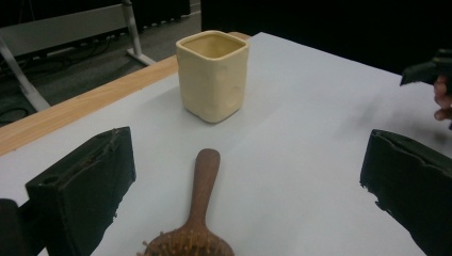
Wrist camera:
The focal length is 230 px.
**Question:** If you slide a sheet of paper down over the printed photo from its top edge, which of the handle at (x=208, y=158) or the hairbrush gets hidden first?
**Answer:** the handle

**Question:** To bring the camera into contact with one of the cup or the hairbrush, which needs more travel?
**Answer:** the cup

